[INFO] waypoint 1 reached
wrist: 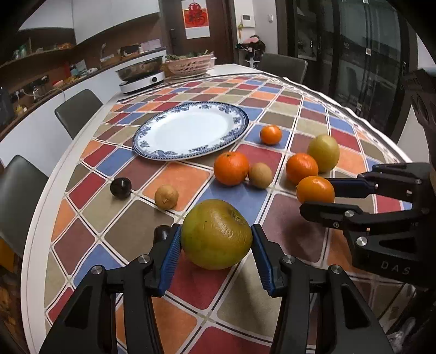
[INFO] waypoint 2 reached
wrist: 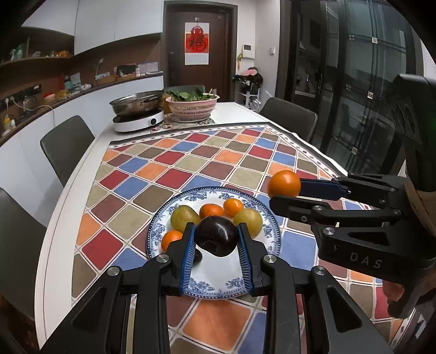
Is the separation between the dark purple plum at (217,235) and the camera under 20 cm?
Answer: yes
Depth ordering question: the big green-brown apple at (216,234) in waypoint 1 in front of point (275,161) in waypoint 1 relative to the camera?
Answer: yes
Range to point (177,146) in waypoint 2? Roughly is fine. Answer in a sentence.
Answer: The distance from the camera to point (177,146) in waypoint 2 comes out to 52 cm.
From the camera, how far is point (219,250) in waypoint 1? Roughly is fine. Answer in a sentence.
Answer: The distance from the camera to point (219,250) in waypoint 1 comes out to 10 cm.
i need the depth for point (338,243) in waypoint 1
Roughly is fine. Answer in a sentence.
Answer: The z-distance from the camera to point (338,243) in waypoint 1 is 13 cm.
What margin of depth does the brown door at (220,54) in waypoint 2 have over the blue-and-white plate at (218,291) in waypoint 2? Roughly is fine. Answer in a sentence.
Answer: Subtracting the depth of the blue-and-white plate at (218,291) in waypoint 2 from that of the brown door at (220,54) in waypoint 2 gives 164 cm.
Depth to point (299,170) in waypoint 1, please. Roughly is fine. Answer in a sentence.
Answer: As far as I can tell, point (299,170) in waypoint 1 is 17 cm from the camera.
